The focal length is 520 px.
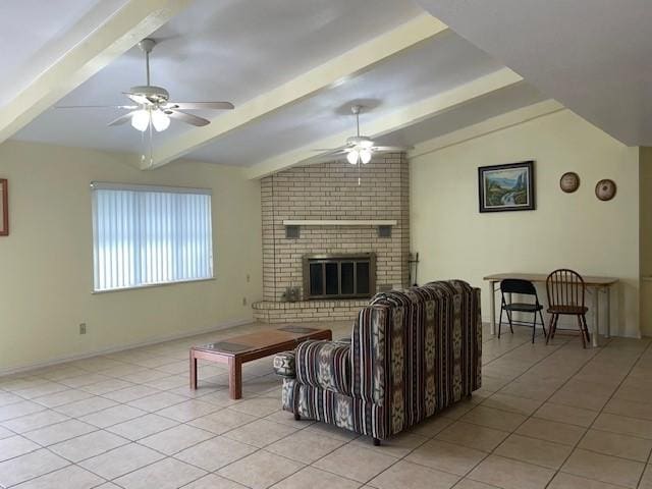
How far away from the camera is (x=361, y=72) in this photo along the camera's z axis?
4250 millimetres

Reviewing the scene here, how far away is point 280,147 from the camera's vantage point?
6875mm

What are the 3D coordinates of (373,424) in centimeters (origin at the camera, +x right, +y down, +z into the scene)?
(29, 111, 324)

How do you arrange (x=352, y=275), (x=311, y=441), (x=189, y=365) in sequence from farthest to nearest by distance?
1. (x=352, y=275)
2. (x=189, y=365)
3. (x=311, y=441)

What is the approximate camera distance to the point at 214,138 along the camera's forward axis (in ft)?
17.9

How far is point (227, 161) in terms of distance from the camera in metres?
7.22

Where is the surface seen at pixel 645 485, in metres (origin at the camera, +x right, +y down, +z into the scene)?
(1.66, 1.25, 2.72)

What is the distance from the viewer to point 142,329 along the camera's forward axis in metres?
6.32

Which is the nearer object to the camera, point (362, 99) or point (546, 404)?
point (546, 404)

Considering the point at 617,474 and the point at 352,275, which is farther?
the point at 352,275

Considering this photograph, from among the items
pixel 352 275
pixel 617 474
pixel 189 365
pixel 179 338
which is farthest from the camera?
pixel 352 275

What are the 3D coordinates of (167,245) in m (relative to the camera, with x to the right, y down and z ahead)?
(-2.01, 0.01, 6.64)

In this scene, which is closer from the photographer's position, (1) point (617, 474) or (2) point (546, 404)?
(1) point (617, 474)

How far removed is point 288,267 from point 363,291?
1.21 meters

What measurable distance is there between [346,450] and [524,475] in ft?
3.36

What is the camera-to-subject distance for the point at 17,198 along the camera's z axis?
16.9ft

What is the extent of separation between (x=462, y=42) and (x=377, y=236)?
4.13 metres

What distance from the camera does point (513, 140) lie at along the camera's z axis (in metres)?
7.01

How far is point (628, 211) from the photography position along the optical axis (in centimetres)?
620

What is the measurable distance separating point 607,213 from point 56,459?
6.20m

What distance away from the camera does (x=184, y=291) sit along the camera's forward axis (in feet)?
22.4

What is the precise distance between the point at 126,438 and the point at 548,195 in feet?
18.7

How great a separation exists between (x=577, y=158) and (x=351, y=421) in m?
4.87
